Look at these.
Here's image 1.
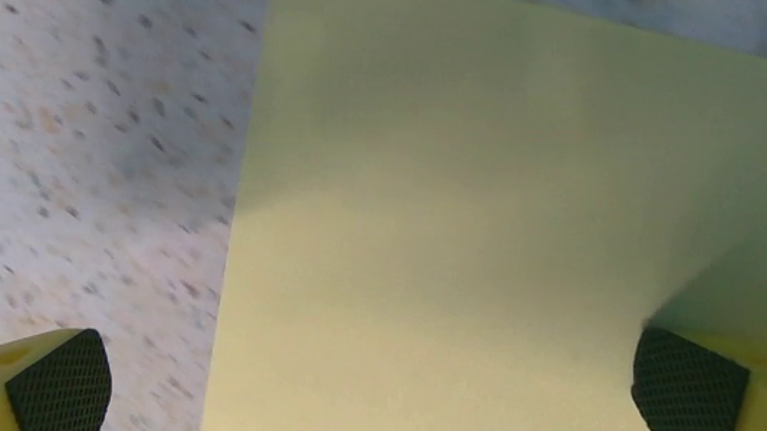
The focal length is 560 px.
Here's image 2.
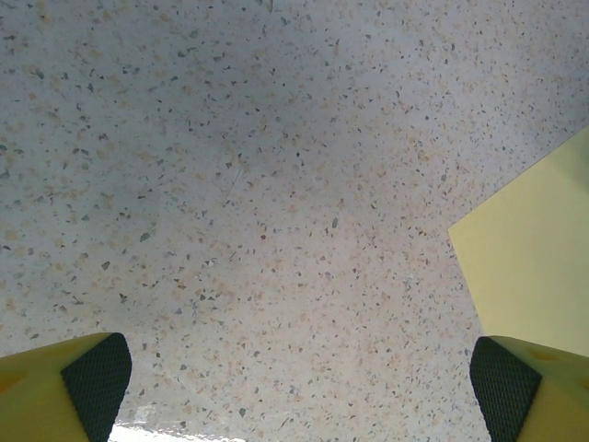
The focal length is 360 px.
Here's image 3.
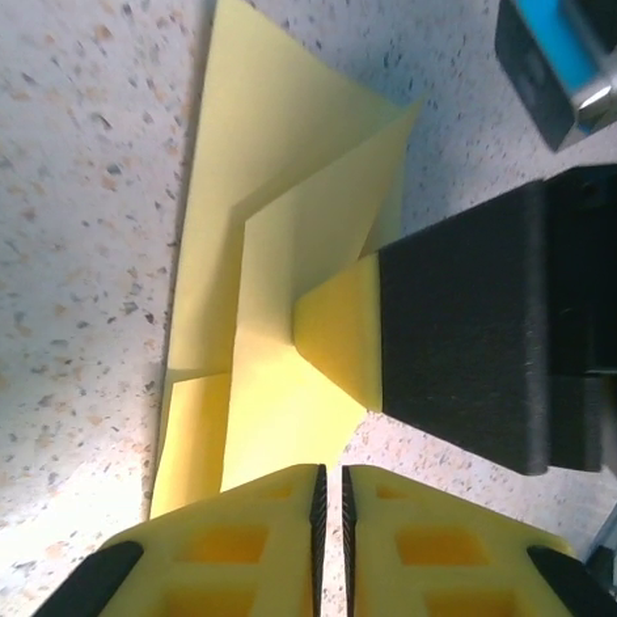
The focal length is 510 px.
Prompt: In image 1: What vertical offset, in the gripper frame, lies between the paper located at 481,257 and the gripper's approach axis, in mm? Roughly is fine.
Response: 13 up

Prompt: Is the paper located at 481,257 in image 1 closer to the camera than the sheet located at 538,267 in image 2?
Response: Yes.

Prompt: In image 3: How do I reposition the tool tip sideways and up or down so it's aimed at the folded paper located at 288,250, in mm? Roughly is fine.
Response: 14 left, then 18 up

